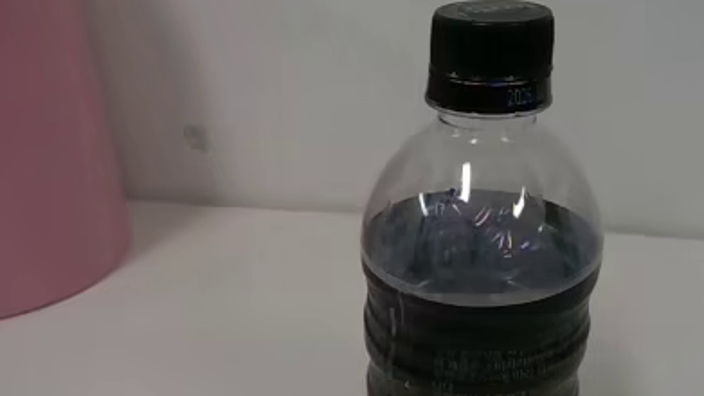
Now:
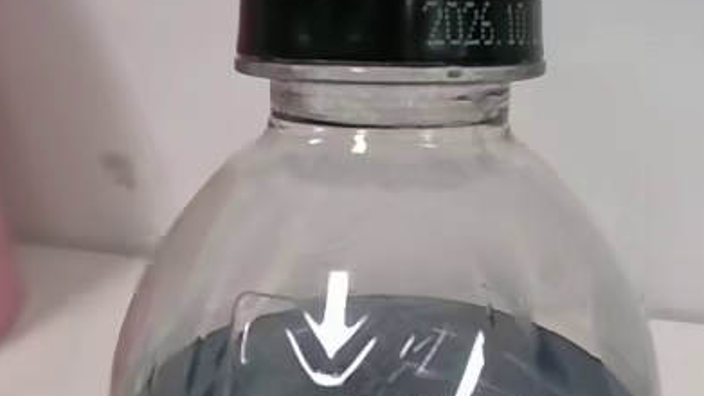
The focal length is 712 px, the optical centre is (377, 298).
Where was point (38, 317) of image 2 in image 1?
[144, 247]
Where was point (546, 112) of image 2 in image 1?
hidden
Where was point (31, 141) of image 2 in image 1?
[130, 118]
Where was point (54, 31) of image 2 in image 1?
[152, 34]
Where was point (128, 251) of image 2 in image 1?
[203, 201]
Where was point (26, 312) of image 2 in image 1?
[134, 244]
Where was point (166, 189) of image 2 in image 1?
[233, 151]
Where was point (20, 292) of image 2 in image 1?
[130, 229]
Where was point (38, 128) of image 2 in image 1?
[136, 108]
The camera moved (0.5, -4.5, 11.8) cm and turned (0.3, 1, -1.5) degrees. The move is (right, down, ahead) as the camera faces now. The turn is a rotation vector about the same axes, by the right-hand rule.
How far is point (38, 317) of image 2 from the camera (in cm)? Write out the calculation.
Same point in image 1: (144, 247)
Lens distortion: small
Corrected for the turn = (144, 247) rotated by (-0.3, -1, 1.5) degrees = (132, 244)
Disparity in x = 132 - 38 = 94 px
Pixels from centre = 132 - 377 = -245 px
Depth = (focal length × move right - pixels from centre × move ahead) / disparity = (712 × 0.5 - (-245) × 11.8) / 94 = (356 - (-2891)) / 94 = 3247 / 94 = 34.5 cm
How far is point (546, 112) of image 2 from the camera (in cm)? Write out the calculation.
Same point in image 1: hidden, so can't triangulate
Depth by eye ≈ 31.1 cm
